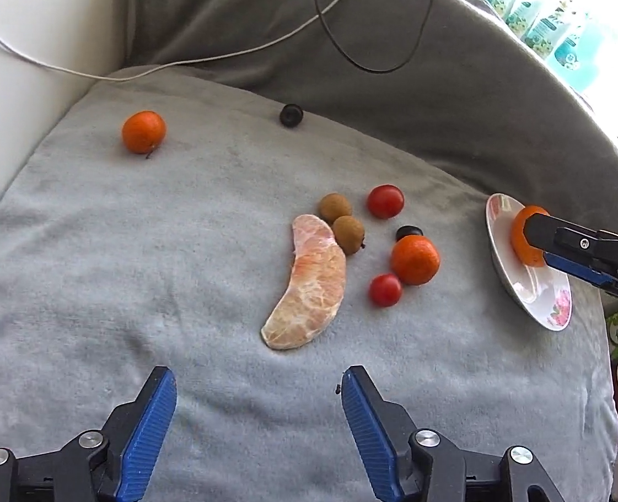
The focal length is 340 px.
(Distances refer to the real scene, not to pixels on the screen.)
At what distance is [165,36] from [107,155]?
0.187m

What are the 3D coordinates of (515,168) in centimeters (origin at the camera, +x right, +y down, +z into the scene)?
(29.5, -12.0, 40.6)

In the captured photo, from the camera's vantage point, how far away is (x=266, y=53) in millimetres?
340

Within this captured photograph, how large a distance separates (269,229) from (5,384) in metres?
0.219

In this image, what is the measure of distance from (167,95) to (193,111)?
0.039m

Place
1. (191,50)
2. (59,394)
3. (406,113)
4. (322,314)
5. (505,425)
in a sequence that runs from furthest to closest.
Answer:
(406,113) → (191,50) → (505,425) → (322,314) → (59,394)

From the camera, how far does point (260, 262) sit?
24.2 centimetres

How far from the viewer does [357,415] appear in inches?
3.73

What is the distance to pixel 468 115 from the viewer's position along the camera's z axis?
1.198 feet

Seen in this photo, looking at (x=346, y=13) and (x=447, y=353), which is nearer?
(x=447, y=353)

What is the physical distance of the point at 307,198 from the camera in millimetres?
289

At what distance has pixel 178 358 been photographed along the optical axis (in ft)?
0.604

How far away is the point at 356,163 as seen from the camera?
0.337 m

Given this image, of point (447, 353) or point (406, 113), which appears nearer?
point (447, 353)

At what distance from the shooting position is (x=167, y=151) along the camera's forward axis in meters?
0.263

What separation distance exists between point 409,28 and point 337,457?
39.0 cm

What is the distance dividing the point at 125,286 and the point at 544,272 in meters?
0.474

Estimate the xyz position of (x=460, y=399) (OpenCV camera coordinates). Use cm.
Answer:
(13.0, 11.7, 24.2)

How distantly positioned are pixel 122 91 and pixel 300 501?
0.385 m

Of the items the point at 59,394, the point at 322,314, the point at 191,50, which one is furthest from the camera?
the point at 191,50

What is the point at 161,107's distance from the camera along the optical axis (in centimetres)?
28.7

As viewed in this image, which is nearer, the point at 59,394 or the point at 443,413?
the point at 59,394

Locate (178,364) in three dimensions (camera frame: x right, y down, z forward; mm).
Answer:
(-76, 67, 182)
